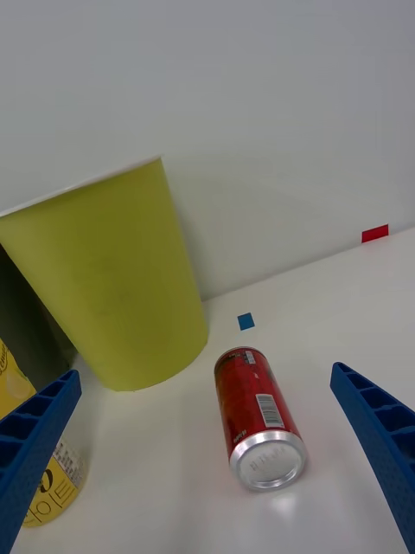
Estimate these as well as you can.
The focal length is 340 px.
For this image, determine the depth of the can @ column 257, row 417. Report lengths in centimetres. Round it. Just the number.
23
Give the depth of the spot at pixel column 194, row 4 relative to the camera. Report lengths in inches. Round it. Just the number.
16
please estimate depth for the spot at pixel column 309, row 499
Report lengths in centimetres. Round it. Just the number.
22
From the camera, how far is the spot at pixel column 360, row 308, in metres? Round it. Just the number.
0.39
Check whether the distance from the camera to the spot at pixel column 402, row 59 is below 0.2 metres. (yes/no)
No.
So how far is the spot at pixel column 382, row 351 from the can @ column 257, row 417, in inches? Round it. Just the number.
6
